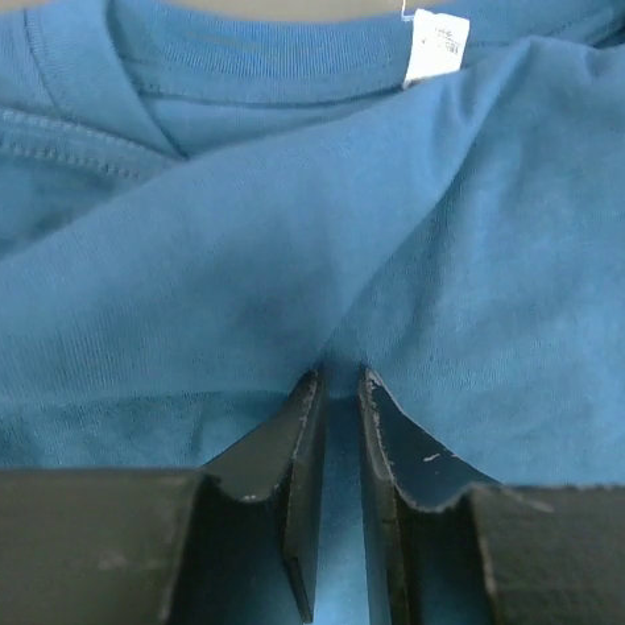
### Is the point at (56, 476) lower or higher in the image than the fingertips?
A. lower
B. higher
A

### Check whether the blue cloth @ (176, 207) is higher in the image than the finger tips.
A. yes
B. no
A

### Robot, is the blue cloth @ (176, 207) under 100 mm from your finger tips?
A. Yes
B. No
A

